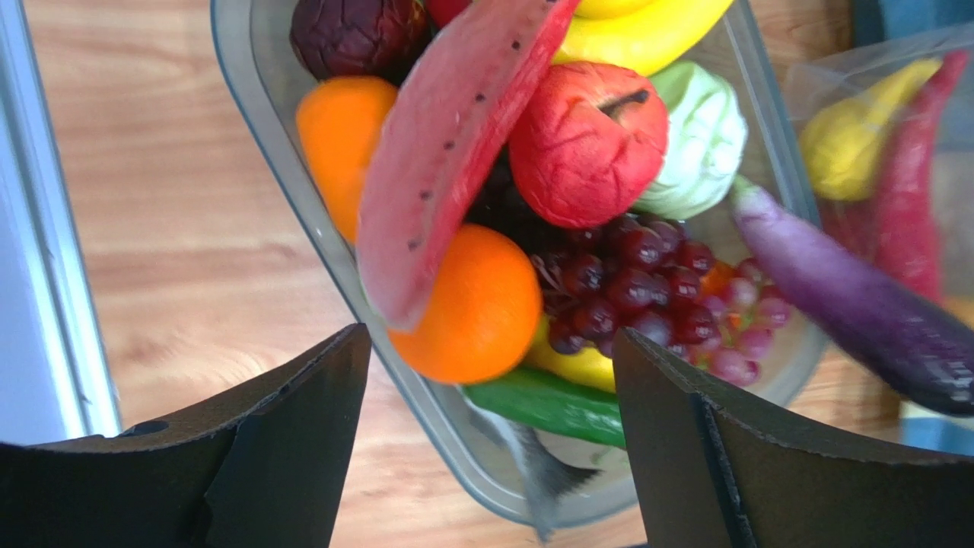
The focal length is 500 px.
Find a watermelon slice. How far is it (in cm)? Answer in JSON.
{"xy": [472, 82], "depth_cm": 18.0}
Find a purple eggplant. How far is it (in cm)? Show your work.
Position in the image: (901, 336)
Edge pixels: (828, 336), (875, 267)
Size in the image = sqrt((875 - 828)**2 + (336 - 267)**2) = 83 px
Actual size ~ 4.1 cm
Distance = focal length * actual size / size in the image = 500 * 4.1 / 83 = 24.7 cm
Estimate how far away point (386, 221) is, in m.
0.178
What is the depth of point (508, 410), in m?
0.255
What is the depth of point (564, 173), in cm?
18.6
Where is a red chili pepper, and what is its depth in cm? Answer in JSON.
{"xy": [908, 250], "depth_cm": 28.1}
